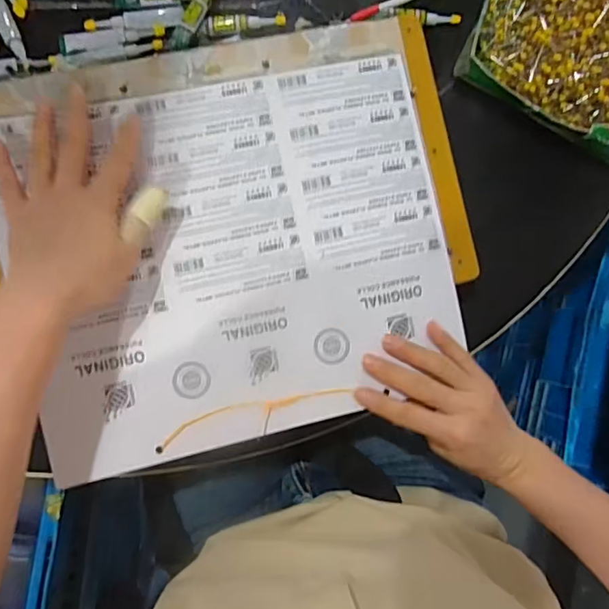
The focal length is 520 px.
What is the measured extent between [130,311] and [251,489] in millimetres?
209

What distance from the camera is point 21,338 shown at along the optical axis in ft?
1.02

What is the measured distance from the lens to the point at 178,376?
0.39 meters

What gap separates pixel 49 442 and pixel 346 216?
274 mm

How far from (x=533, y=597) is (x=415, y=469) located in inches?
6.55

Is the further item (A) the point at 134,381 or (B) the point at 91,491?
(B) the point at 91,491

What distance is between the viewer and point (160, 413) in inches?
15.35

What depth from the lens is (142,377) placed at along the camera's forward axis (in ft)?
1.28

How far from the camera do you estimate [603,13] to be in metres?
0.42

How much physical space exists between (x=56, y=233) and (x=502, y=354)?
2.725 ft

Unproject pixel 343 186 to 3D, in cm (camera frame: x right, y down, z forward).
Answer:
(3.1, -9.1, 40.8)

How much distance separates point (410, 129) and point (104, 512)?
1.946 feet

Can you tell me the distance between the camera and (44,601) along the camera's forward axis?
0.55m

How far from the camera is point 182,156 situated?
400mm

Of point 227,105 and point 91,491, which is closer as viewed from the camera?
point 227,105

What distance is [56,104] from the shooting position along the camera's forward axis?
37.3 centimetres

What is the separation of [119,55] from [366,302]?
0.28 metres

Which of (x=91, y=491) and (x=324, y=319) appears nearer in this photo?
(x=324, y=319)

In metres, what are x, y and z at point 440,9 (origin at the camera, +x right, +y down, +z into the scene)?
(0.119, -0.255, 0.456)

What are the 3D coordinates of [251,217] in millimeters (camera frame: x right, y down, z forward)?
(-40, -66, 404)

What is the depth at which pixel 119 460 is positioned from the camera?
1.255ft
